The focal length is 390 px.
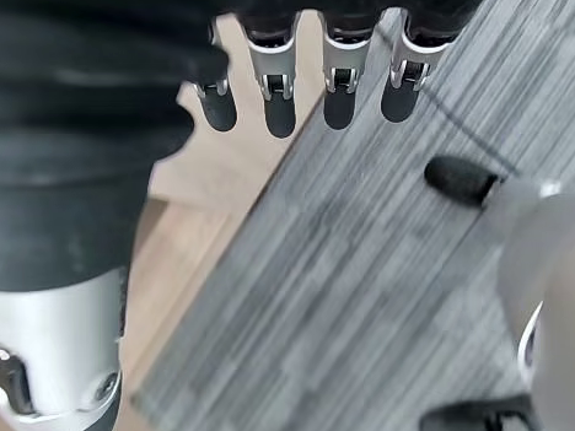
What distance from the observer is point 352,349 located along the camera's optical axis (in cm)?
67.2

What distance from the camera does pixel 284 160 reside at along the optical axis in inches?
28.56

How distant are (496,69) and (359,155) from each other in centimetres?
25.7

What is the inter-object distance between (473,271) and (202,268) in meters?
0.455

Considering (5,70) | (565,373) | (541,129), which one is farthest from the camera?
(541,129)

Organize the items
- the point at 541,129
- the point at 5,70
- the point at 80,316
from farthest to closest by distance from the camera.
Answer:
the point at 541,129 → the point at 80,316 → the point at 5,70

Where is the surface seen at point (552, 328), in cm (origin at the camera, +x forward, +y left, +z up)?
(22.3, -14.6, -6.2)

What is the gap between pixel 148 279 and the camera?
0.693 m

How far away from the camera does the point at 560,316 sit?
0.219 m

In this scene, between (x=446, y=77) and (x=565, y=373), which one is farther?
(x=446, y=77)

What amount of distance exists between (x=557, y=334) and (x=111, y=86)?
250 mm

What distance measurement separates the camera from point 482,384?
627 mm

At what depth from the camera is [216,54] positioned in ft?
0.229

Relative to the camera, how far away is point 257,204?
73.0 cm

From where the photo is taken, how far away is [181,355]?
0.738 meters

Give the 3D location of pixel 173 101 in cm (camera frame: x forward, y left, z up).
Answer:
(6.3, 1.9, 1.9)

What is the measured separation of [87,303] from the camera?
6.4 cm

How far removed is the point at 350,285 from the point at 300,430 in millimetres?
267

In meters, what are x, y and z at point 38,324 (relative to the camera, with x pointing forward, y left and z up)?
(0.061, 0.040, -0.018)

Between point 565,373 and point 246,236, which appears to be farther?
point 246,236

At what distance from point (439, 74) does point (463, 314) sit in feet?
1.321

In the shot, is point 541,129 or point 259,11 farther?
point 541,129

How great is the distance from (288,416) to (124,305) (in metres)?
0.693
